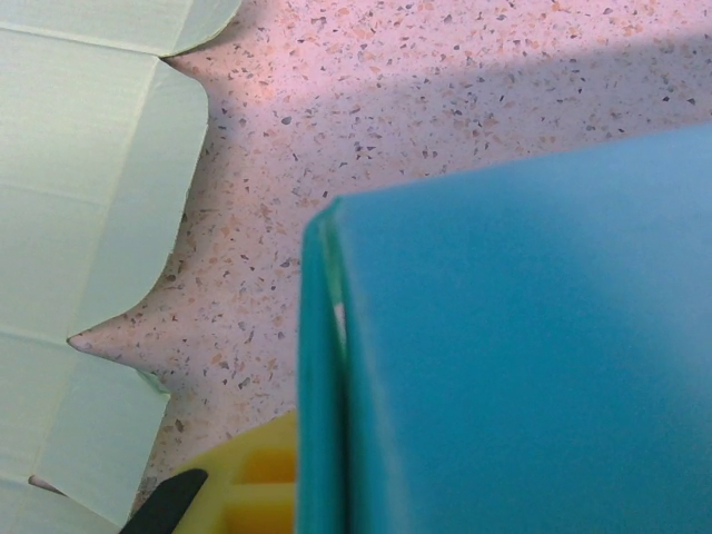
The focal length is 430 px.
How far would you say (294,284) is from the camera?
0.136 metres

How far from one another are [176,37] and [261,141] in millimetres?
56

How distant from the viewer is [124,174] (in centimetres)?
14.8

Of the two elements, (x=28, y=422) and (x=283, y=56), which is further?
(x=283, y=56)

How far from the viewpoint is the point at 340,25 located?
16.1cm

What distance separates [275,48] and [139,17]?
55 millimetres

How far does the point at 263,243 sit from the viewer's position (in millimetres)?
140

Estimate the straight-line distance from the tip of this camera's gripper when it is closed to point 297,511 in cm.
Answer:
3.7

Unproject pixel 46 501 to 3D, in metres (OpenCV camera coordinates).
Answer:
(-0.089, 0.067, 0.123)

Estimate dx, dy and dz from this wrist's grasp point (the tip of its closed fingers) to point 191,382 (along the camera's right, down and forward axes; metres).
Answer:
(-0.051, 0.001, 0.037)

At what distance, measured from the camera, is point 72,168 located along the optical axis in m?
0.149

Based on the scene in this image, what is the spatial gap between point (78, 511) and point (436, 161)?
0.495 ft

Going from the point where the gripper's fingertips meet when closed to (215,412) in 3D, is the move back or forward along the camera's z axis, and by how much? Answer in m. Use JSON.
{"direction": "forward", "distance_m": 0.034}

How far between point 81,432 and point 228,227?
0.075 m

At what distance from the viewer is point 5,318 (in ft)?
0.447

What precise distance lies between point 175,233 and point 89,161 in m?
0.043

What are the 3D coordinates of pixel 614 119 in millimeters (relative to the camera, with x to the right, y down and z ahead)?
(89, -50, 147)

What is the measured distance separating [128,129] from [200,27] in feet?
0.155

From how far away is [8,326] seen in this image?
0.136m

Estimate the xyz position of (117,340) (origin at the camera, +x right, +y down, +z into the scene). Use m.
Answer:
(-0.074, 0.023, 0.134)

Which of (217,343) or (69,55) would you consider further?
(69,55)

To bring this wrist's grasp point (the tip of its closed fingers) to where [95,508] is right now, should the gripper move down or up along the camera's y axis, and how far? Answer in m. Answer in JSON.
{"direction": "down", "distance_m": 0.035}

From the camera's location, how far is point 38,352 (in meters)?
0.133

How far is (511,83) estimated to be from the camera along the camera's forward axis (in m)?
0.152
